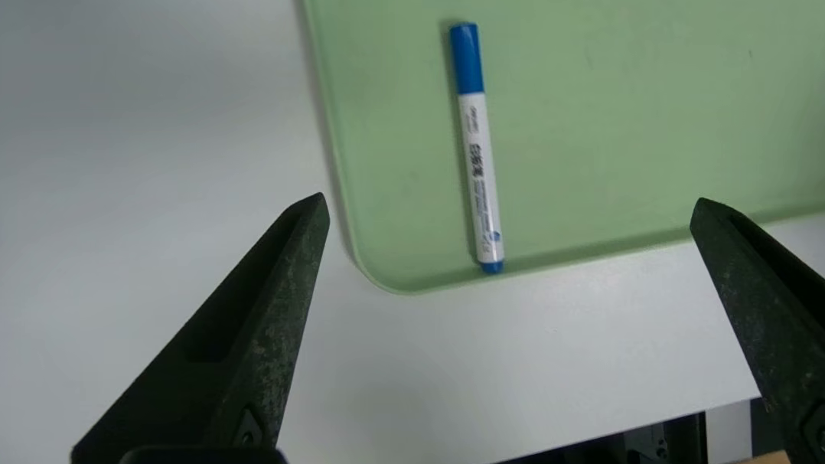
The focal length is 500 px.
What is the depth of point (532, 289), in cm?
32.6
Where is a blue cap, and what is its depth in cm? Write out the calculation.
Location: (466, 51)
Edge pixels: (462, 23), (470, 93)
Apparent size = √((470 - 462)² + (93 - 23)²) = 70 px
True size ≈ 3.8 cm
Distance = focal length × true size / apparent size = 500 × 3.8 / 70 = 27.1 cm
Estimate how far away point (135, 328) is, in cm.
28.6
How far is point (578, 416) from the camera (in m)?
0.352
